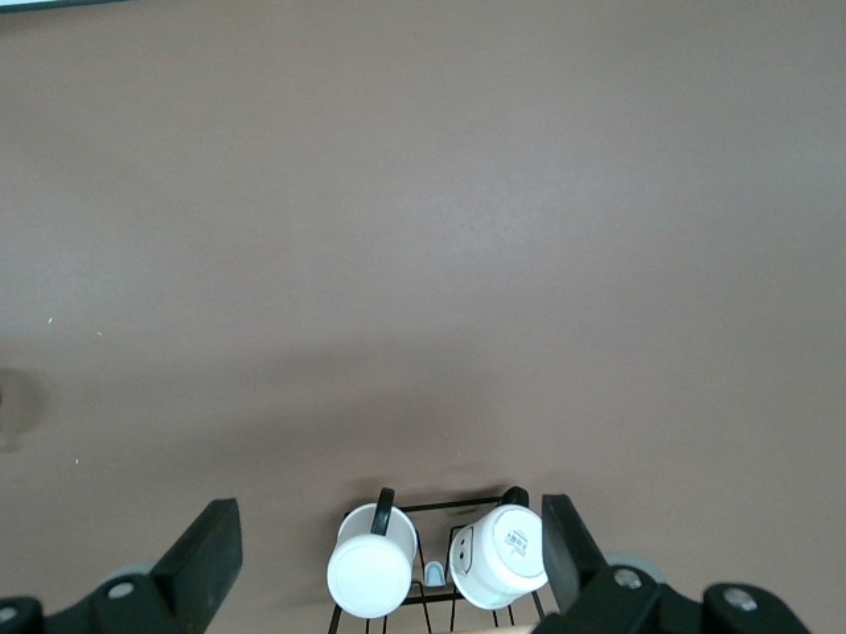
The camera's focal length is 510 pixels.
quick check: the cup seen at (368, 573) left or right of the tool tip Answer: left
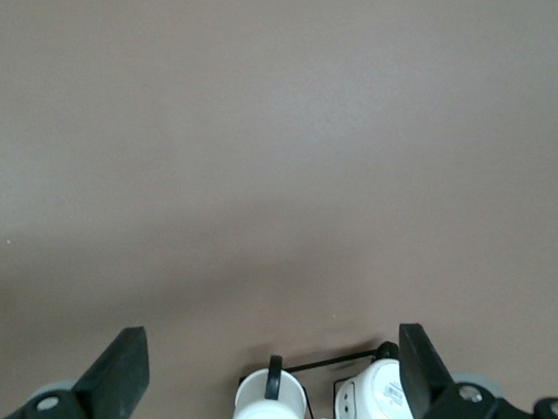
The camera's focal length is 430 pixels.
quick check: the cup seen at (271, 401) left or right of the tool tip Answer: left
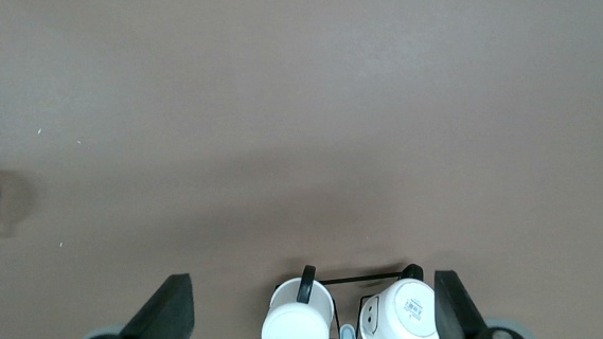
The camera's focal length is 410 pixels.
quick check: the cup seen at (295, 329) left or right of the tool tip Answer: left
